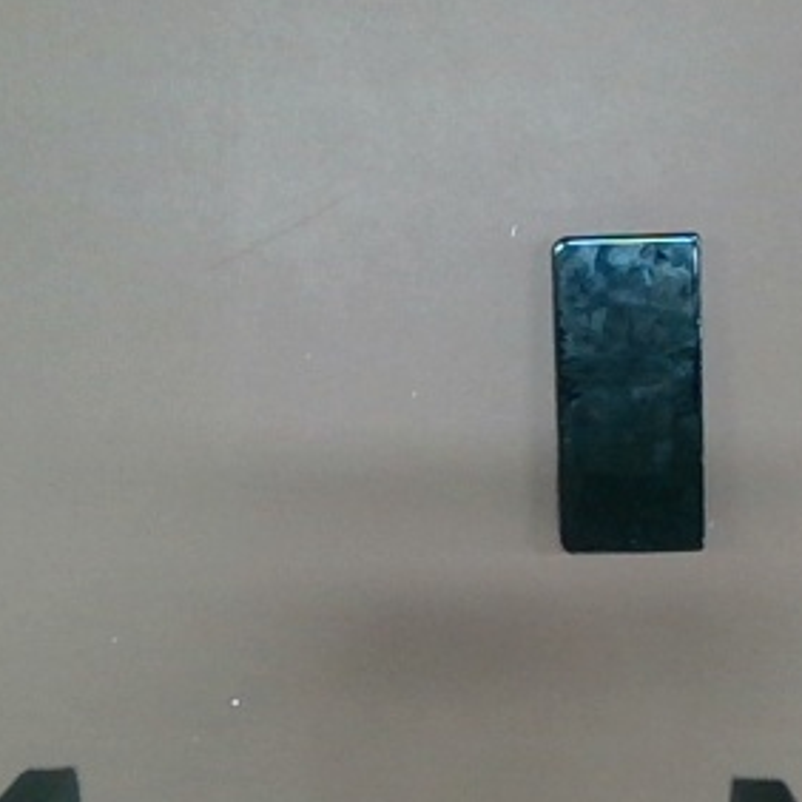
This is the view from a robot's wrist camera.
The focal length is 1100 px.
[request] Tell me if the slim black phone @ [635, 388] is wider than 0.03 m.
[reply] Yes
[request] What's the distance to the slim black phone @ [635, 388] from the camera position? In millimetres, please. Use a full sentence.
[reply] From the lens, the slim black phone @ [635, 388] is about 540 mm away.
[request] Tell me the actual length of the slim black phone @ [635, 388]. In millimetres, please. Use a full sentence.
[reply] In the real world, the longest dimension of the slim black phone @ [635, 388] is about 154 mm.
